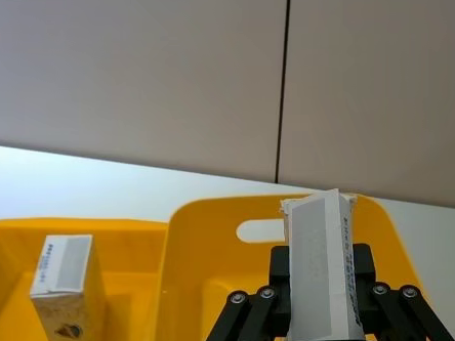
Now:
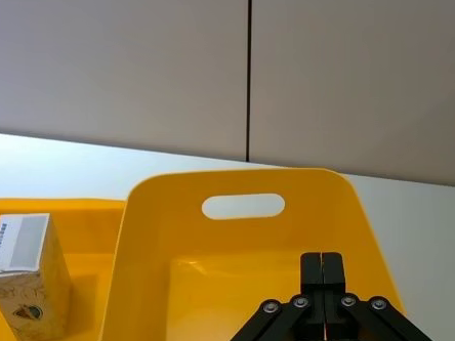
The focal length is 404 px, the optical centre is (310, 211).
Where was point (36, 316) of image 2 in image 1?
[76, 335]
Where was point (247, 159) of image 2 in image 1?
[276, 179]
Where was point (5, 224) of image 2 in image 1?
[51, 245]
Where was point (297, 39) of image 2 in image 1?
[332, 66]
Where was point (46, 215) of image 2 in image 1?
[89, 236]
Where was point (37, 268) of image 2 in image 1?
[81, 289]
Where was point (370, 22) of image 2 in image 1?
[404, 51]
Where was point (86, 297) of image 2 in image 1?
[121, 316]
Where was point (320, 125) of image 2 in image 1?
[350, 149]
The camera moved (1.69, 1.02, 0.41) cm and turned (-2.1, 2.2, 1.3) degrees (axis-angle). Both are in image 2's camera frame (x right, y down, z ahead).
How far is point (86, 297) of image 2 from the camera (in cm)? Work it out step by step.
Match in image 1: (121, 316)
Lens distortion: small
Corrected for the turn = (121, 316) rotated by (2.1, -2.2, -1.3) degrees = (106, 307)
Parallax in x = 106 − 86 = 20 px
Pixels from centre = 106 − 310 = -204 px
Depth = (focal length × move right − pixels from centre × move ahead) / parallax = (404 × 1.69 − (-204) × 0.41) / 20 = (682.76 − (-83.64)) / 20 = 766.4 / 20 = 38.3 cm
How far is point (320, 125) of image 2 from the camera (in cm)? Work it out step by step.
Match in image 1: (350, 149)
Lens distortion: small
Corrected for the turn = (350, 149) rotated by (2.1, -2.2, -1.3) degrees = (333, 133)
Parallax in x = 333 − 320 = 13 px
Pixels from centre = 333 − 310 = 23 px
Depth = (focal length × move right − pixels from centre × move ahead) / parallax = (404 × 1.69 − 23 × 0.41) / 13 = (682.76 − 9.43) / 13 = 673.33 / 13 = 51.8 cm
